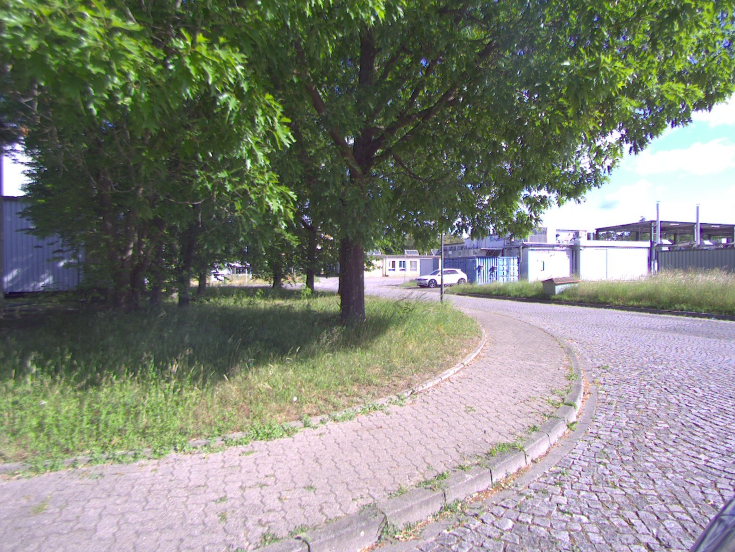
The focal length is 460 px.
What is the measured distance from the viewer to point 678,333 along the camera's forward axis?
424 inches

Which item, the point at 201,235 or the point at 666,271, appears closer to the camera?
the point at 201,235

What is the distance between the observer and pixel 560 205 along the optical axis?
9.31m

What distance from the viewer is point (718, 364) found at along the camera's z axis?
7186mm

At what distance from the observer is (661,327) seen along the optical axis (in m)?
11.6

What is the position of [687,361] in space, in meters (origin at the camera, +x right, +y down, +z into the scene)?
(5.31, 1.37, 7.55)

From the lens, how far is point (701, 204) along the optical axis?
55997 mm

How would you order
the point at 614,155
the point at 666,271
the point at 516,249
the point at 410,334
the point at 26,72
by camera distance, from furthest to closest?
the point at 516,249 → the point at 666,271 → the point at 614,155 → the point at 410,334 → the point at 26,72

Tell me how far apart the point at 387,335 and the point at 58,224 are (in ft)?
29.1

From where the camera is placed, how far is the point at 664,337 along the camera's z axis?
10.0 meters

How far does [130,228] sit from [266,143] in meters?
8.56

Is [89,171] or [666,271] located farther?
[666,271]

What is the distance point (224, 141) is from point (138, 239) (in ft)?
31.2

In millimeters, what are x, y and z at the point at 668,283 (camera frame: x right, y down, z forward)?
(12401, 304, 18664)

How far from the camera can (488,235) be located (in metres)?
8.21

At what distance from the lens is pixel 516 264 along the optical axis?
142ft

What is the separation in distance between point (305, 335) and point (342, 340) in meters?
1.03

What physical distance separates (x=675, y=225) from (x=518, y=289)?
46.7 metres

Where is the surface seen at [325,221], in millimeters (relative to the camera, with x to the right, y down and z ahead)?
(-518, -647, 5681)

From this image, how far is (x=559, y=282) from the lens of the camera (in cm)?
2327

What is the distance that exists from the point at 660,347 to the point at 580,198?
10.5 feet

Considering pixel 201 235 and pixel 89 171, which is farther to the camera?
pixel 89 171

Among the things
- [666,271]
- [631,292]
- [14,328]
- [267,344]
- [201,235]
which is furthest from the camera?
[666,271]
